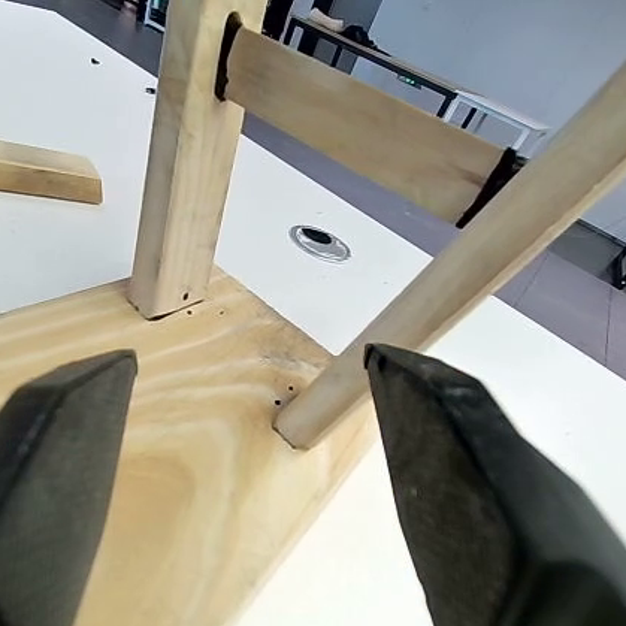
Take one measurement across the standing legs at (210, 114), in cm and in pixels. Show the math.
True size ≈ 3.4 cm
Opposite edges: (156, 106), (242, 120)
Size in pixels = √((242 - 156)² + (120 - 106)²) = 87 px
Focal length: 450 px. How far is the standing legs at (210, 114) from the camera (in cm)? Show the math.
Distance = focal length · true size / size in pixels = 450 · 3.4 / 87 = 17.6 cm
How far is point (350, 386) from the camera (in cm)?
15.9
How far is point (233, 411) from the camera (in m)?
0.186
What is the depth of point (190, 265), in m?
0.211
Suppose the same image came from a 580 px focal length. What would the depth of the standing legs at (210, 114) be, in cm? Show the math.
Distance = focal length · true size / size in pixels = 580 · 3.4 / 87 = 22.7 cm
